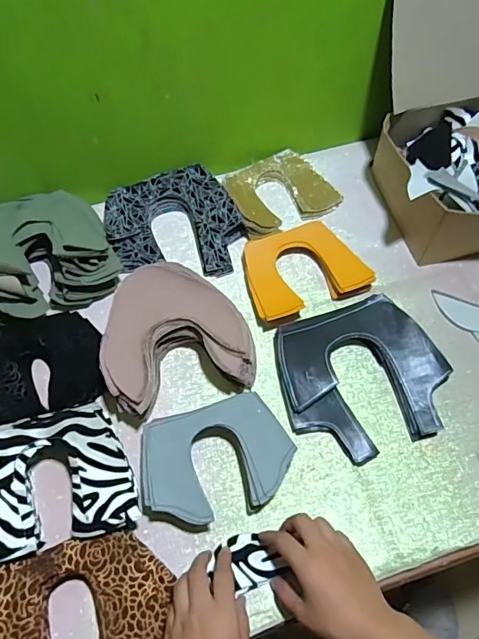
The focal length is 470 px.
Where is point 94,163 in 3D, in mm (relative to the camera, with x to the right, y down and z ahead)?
(-208, -223, 673)

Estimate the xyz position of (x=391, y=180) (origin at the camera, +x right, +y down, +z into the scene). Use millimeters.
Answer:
(216, -197, 669)

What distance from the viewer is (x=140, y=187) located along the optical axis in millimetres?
703

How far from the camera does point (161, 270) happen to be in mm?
598

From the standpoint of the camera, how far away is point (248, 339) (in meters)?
0.554

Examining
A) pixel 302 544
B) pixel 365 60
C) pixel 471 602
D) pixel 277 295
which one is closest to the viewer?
pixel 302 544

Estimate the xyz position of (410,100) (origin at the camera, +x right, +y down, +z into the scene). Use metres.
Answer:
(0.235, -0.300, 0.646)

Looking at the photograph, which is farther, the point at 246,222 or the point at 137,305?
the point at 246,222

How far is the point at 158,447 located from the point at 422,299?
15.16 inches

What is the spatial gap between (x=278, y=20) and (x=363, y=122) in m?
0.211

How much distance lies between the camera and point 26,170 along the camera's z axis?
656mm

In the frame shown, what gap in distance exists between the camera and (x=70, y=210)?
64.1 centimetres

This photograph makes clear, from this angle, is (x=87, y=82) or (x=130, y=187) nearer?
(x=87, y=82)

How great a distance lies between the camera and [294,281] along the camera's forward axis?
65.2 centimetres

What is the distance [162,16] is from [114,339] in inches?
14.90

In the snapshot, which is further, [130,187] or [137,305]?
[130,187]

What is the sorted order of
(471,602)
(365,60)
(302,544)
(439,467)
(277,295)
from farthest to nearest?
(471,602), (365,60), (277,295), (439,467), (302,544)

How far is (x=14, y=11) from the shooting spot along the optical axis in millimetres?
489

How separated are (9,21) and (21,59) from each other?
40 millimetres

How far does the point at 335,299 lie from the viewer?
63.8cm

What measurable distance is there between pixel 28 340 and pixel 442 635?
99.6 cm

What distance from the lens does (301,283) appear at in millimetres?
650

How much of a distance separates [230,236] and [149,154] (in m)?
0.180
